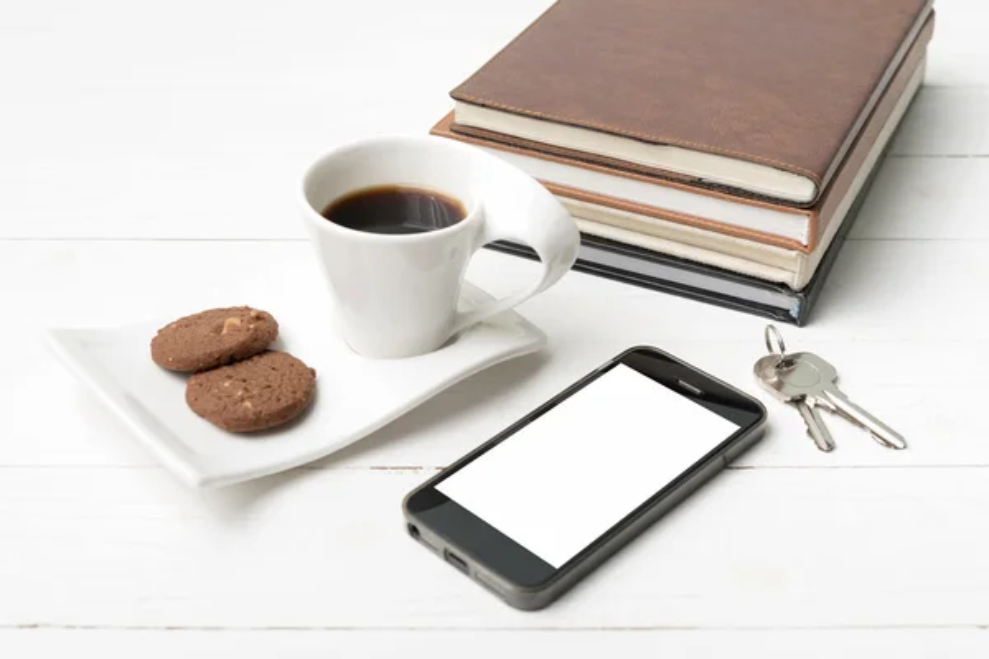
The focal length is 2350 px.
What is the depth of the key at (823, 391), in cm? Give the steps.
Edges: (761, 358), (906, 447)
Actual size ≈ 7.0 cm
Apparent size = sqrt((906 - 761)^2 + (447 - 358)^2) = 170 px
Depth = focal length * actual size / apparent size = 2350 * 7.0 / 170 = 96.8 cm
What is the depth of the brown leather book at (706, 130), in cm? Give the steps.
Edges: (434, 127), (899, 124)
Actual size ≈ 20.0 cm
Apparent size = sqrt((899 - 434)^2 + (127 - 124)^2) = 465 px
Depth = focal length * actual size / apparent size = 2350 * 20.0 / 465 = 101.1 cm
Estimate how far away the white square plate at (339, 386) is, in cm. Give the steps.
Edges: (77, 377), (545, 340)
Actual size ≈ 18.9 cm
Apparent size = sqrt((545 - 77)^2 + (377 - 340)^2) = 469 px
Depth = focal length * actual size / apparent size = 2350 * 18.9 / 469 = 94.7 cm
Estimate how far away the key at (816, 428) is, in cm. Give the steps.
Edges: (801, 398), (829, 452)
Actual size ≈ 2.5 cm
Apparent size = sqrt((829 - 801)^2 + (452 - 398)^2) = 61 px
Depth = focal length * actual size / apparent size = 2350 * 2.5 / 61 = 96.3 cm
